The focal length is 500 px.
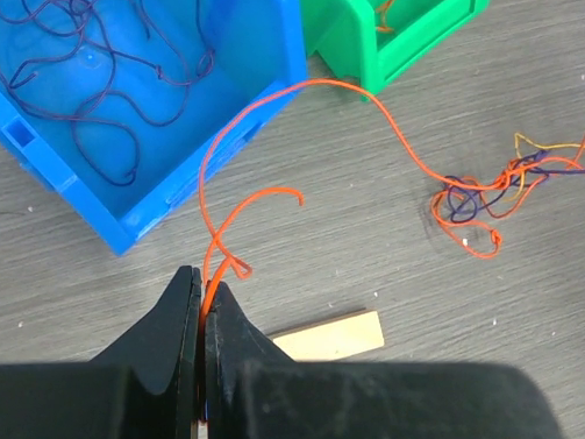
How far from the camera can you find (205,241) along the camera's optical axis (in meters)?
0.332

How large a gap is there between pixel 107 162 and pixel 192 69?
8.6 centimetres

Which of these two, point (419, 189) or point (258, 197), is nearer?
point (258, 197)

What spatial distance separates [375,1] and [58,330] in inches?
12.69

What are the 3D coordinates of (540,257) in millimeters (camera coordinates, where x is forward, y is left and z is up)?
(410, -184, -29)

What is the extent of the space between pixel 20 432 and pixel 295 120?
0.343 metres

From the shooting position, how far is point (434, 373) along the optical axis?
0.036m

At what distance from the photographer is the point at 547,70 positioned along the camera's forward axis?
43.1 centimetres

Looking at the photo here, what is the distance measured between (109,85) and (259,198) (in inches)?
4.95

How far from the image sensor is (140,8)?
329 mm

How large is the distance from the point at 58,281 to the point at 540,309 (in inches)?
13.69

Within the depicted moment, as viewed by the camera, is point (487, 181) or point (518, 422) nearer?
point (518, 422)

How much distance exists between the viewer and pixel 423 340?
374mm

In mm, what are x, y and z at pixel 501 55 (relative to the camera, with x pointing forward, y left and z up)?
(420, -160, 127)

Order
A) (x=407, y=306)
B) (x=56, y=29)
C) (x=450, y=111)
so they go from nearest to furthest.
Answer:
(x=56, y=29)
(x=407, y=306)
(x=450, y=111)

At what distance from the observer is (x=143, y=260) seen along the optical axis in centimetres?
31.8

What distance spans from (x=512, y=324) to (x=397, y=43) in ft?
0.722

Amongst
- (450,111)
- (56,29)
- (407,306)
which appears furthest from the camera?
(450,111)

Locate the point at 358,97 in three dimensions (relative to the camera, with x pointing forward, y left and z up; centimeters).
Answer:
(37.8, -4.6, 8.9)

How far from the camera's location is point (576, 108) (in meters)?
0.435

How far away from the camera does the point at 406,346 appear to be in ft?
1.211

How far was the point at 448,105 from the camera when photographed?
15.75 inches

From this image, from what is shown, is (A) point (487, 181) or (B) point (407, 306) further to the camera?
(A) point (487, 181)
